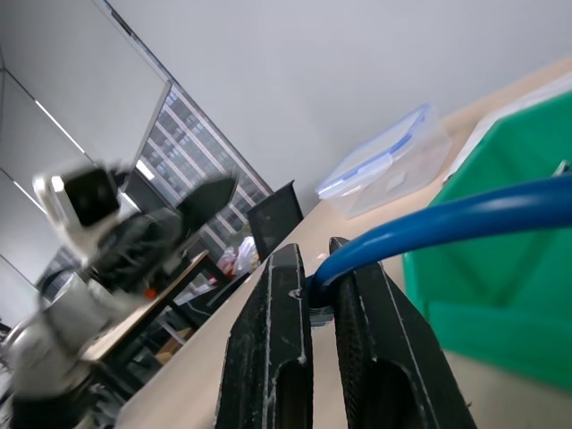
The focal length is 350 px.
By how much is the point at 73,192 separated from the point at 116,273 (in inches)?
2.45

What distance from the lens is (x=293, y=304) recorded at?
67mm

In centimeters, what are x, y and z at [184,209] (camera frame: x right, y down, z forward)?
(-7.0, -0.3, 25.5)

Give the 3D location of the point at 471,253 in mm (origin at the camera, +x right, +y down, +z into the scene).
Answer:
(121, 25, 223)

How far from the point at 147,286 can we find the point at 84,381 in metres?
0.119

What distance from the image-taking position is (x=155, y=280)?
0.257 m

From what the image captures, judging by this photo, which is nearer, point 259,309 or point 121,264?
point 259,309

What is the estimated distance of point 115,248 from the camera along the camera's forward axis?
0.784 ft

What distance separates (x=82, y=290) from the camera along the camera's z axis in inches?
10.17

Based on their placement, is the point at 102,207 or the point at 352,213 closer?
the point at 102,207

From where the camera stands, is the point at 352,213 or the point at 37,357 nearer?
the point at 37,357

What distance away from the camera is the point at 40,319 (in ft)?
0.877

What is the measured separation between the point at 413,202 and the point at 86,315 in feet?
1.182

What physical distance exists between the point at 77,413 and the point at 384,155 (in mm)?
407

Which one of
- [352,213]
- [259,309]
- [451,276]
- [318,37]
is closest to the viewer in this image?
[259,309]

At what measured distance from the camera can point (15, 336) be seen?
0.884ft

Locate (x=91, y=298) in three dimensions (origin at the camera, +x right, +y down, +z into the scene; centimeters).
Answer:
(-14.1, 6.2, 26.0)

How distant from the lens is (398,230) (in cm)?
6.1

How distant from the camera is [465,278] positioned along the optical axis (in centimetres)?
21.5

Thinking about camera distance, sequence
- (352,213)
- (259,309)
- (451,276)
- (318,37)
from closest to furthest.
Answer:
1. (259,309)
2. (451,276)
3. (352,213)
4. (318,37)

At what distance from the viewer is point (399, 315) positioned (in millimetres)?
65

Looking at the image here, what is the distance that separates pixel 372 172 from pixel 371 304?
1.319 ft

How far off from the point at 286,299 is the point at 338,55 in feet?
2.835
